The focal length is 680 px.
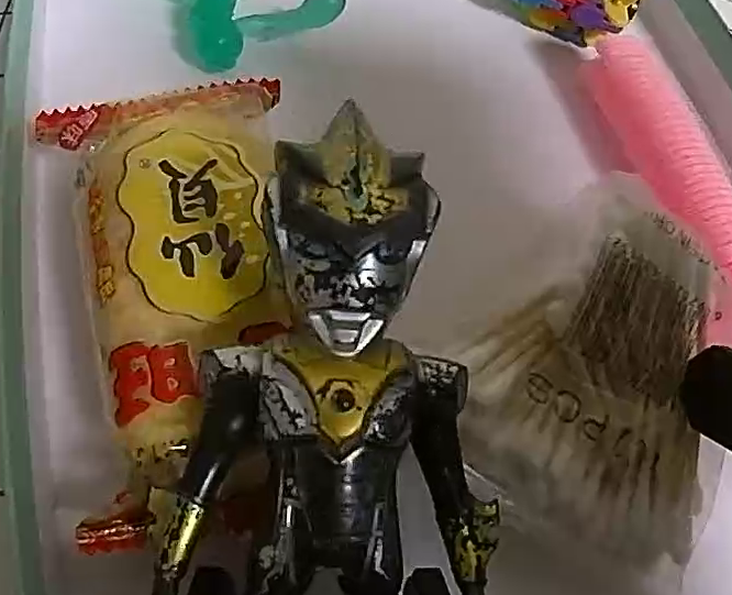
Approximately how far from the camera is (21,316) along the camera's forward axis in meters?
0.119

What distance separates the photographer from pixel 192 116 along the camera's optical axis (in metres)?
0.140

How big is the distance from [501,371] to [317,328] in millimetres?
46

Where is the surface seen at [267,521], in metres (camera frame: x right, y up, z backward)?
(-0.015, -0.034, -0.097)

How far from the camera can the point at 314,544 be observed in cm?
9.4

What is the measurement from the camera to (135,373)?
11.2 cm

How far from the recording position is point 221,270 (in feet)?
0.405

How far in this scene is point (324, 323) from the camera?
0.098 m

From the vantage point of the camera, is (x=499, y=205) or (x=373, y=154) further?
(x=499, y=205)

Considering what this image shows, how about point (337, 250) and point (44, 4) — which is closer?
point (337, 250)

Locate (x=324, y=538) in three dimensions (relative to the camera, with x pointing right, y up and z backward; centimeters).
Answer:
(-0.6, -3.5, -9.3)

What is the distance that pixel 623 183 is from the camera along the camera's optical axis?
0.138 metres

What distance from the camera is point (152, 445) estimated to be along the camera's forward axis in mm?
109

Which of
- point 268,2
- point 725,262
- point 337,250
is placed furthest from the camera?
point 268,2

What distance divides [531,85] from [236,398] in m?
0.153

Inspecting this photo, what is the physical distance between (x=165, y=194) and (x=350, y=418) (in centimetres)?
6.1

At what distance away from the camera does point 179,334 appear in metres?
0.116

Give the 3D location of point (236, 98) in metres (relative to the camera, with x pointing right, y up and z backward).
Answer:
(-0.029, 0.047, -0.149)

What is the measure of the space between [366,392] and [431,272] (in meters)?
0.074

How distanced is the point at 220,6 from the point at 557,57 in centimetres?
11.3

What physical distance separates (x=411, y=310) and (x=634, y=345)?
0.054 metres

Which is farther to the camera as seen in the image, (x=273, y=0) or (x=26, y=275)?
(x=273, y=0)

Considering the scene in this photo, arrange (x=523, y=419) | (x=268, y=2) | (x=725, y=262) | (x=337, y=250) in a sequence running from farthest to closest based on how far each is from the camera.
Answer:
(x=268, y=2) > (x=725, y=262) > (x=523, y=419) > (x=337, y=250)
